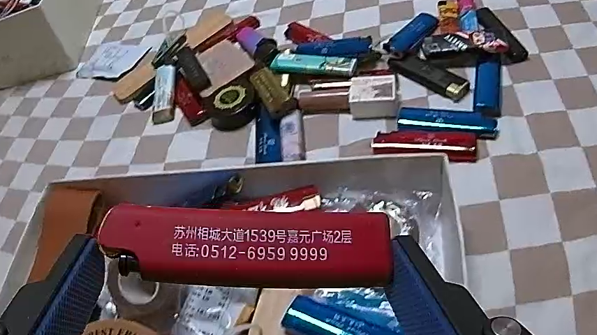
Which side, left or right, should the arm veer to deliberately nudge the red lighter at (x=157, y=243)?
=> left
I want a half-size crop that excludes the red lighter. Which half do I discard, left or right?
=> left
